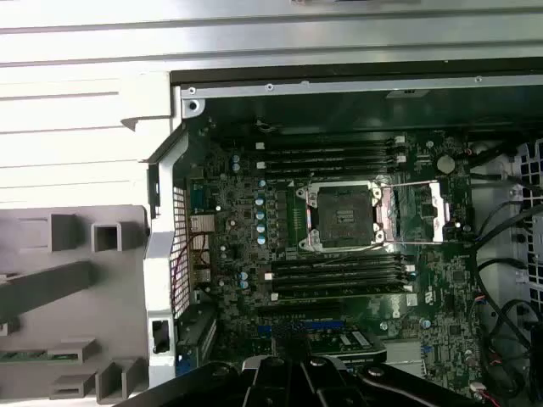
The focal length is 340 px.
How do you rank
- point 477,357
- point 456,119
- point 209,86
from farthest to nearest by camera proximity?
point 477,357
point 456,119
point 209,86

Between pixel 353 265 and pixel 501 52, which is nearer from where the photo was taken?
pixel 353 265

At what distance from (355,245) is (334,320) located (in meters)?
0.083

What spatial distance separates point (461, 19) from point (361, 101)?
260 millimetres

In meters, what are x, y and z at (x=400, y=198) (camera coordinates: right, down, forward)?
(0.143, -0.009, 0.366)

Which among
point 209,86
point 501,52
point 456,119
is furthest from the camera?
point 501,52

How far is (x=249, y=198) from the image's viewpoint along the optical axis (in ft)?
1.187

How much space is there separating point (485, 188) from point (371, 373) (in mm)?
362

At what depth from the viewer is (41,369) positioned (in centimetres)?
36.5

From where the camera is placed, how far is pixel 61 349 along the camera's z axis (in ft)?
1.148

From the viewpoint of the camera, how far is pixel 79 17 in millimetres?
384

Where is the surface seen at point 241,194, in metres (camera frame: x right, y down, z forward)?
(-0.030, -0.013, 0.362)

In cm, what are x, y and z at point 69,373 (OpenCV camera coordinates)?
(-22.0, 18.2, 36.4)

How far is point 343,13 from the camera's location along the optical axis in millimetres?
391

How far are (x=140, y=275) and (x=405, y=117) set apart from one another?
32.2 cm

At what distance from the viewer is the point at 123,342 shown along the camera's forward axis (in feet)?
1.210

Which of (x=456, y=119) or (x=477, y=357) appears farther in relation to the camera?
(x=477, y=357)

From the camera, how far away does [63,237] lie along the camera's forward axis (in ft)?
1.145

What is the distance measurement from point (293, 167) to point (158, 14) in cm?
23.8

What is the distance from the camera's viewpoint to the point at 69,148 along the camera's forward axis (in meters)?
0.380

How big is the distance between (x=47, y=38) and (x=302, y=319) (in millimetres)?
429

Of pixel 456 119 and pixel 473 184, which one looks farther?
pixel 473 184

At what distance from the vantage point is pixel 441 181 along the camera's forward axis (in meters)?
0.368
